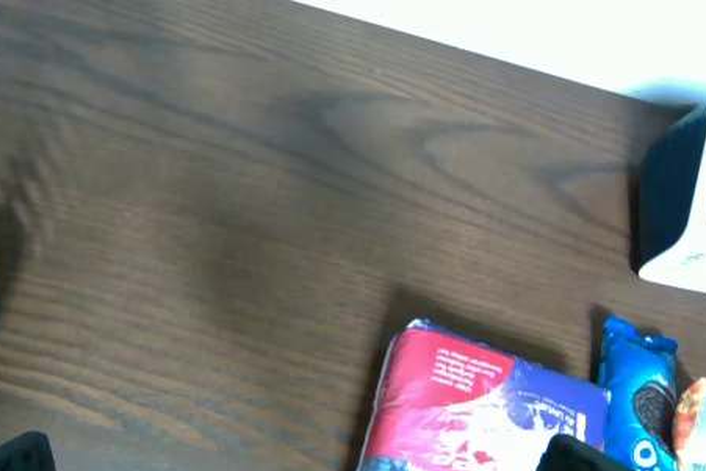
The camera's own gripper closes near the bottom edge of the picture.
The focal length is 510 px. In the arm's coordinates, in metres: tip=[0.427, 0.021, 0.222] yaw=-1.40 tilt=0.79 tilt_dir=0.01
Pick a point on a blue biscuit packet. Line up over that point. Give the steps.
Blue biscuit packet: at (639, 357)
Going straight down, the gripper lands at: (232, 453)
Error right in the image ≈ 0.266 m
Error up in the image ≈ 0.062 m
Image right, in the arm's axes = (cos(yaw), sin(yaw)) = (cos(-1.40), sin(-1.40)) = (0.170, -0.985)
Image up, in the arm's axes = (-sin(yaw), cos(yaw)) = (0.985, 0.170)
Move = error right · image right + error up · image up = 0.266 · (0.170, -0.985) + 0.062 · (0.985, 0.170) = (0.106, -0.251) m
New position = tip + move = (0.427, 0.021) + (0.106, -0.251) = (0.533, -0.230) m
Length of the move = √(0.106² + (-0.251)²) = 0.272 m
Already lined up (within 0.02 m)? 0.272 ≥ 0.02, so no
